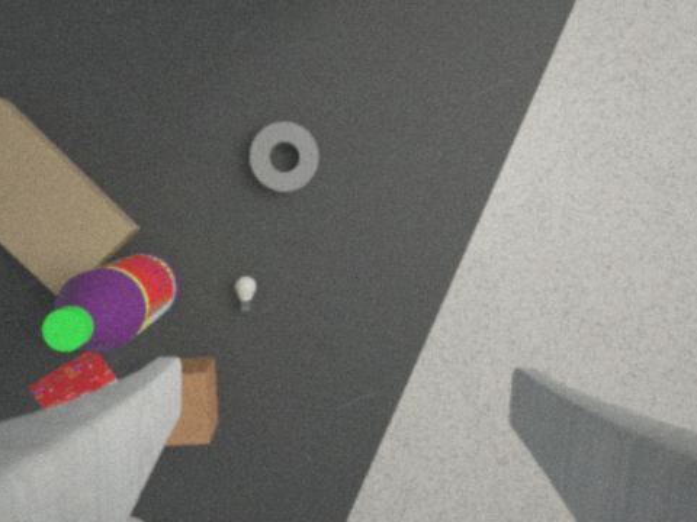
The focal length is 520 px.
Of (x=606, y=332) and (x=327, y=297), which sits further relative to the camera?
(x=606, y=332)

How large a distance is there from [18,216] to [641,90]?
1295 millimetres

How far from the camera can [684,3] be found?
4.039 feet

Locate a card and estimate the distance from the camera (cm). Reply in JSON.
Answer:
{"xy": [73, 380], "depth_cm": 56.5}

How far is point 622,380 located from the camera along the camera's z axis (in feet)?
4.373

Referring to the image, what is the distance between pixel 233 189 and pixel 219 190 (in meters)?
0.014

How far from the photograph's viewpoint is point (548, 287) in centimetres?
128.8

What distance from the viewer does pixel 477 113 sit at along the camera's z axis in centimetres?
56.7

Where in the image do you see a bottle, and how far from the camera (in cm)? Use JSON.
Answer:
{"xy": [111, 303], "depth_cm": 40.4}

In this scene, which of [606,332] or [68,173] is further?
[606,332]

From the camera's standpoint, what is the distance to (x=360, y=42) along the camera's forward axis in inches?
21.56

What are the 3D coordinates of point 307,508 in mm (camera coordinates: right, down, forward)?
(-48, 287, 606)

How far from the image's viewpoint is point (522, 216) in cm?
126.1

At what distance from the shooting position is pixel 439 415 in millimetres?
1306

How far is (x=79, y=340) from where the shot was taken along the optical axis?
1.206 feet

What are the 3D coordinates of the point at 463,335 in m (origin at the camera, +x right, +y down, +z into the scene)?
(0.279, 0.181, 1.285)

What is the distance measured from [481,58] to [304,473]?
0.497 metres

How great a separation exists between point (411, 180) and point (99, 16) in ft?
1.190

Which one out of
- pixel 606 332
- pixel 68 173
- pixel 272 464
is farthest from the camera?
pixel 606 332

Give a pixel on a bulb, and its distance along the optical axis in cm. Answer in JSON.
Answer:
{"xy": [246, 292], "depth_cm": 54.9}

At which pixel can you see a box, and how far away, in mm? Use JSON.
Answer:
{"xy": [196, 403], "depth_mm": 524}
